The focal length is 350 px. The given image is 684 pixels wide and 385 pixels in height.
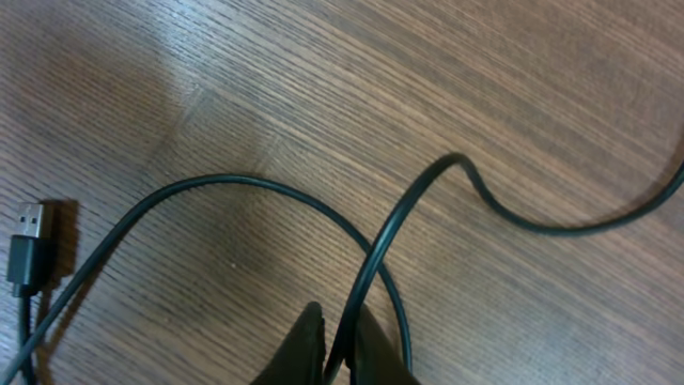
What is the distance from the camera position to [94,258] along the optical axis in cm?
13.1

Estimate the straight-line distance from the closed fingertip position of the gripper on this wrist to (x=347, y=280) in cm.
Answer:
3.9

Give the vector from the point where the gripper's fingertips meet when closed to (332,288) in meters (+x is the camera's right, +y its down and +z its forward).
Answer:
(-0.002, 0.002, 0.039)

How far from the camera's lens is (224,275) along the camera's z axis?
13.3 cm

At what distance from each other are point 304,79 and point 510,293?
11.7 cm

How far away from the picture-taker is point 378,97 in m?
0.138

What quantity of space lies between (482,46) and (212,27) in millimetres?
110

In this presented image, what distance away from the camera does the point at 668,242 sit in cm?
13.7

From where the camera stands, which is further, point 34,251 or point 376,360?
point 34,251

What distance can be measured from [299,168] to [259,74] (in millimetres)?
41

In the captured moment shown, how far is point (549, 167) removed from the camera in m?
0.138

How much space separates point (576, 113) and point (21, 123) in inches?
8.71

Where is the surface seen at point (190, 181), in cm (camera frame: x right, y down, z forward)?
(-5.7, -0.4, 13.4)

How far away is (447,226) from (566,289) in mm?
54

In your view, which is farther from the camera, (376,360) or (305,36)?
(305,36)

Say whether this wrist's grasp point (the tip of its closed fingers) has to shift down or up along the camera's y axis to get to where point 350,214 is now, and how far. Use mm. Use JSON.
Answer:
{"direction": "up", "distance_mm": 26}

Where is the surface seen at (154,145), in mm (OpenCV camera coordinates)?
(-72, -18, 135)

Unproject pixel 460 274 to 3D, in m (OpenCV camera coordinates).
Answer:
(0.047, 0.032, 0.135)

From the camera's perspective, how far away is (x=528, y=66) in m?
0.141

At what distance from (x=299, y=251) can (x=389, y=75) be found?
0.078 meters

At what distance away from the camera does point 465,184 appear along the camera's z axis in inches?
5.39

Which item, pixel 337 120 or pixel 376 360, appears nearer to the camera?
pixel 376 360

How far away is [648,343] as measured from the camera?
5.31 inches

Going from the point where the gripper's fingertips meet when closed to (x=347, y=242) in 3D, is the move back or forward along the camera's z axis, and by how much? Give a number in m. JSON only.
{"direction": "forward", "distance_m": 0.040}

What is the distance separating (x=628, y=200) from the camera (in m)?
0.138
